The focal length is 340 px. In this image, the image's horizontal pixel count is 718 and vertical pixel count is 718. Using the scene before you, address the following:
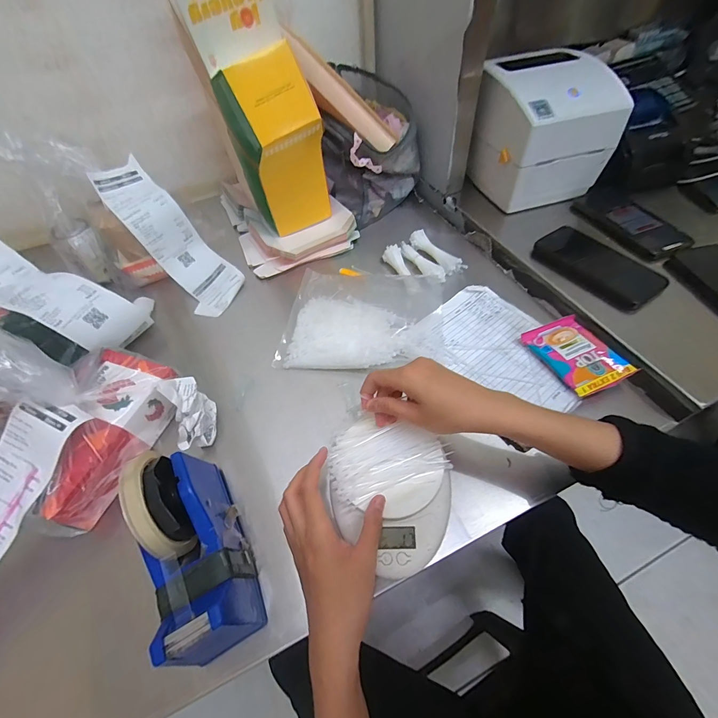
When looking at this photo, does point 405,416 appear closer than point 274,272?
Yes

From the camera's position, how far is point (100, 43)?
1.749 ft

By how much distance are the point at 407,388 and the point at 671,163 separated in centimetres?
68.4

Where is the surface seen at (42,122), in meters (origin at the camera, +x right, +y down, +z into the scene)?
(-0.527, -0.394, 0.572)

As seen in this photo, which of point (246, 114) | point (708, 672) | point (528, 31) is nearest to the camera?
point (246, 114)

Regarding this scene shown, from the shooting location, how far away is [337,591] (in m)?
0.264

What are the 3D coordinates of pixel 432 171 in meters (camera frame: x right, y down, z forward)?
(0.141, -0.358, 0.654)

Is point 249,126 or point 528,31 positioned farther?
point 528,31

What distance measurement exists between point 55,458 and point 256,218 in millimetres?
489

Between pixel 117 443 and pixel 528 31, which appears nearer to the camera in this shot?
pixel 117 443

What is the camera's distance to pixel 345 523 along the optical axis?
0.326 metres

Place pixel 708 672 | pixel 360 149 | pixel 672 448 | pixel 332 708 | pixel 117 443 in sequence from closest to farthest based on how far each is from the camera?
pixel 332 708 → pixel 672 448 → pixel 117 443 → pixel 360 149 → pixel 708 672

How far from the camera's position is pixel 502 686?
0.552 meters

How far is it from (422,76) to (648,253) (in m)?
0.459

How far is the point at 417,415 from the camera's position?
0.311 m

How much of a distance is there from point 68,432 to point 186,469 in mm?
128

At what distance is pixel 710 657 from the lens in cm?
79.2

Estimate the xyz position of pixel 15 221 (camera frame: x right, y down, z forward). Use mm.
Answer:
(-640, -257, 639)

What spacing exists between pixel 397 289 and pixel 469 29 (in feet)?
1.170

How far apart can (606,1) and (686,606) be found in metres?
1.768

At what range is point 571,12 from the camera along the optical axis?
1.218 metres

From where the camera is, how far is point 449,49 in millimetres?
501

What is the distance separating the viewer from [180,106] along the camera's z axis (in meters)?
0.638
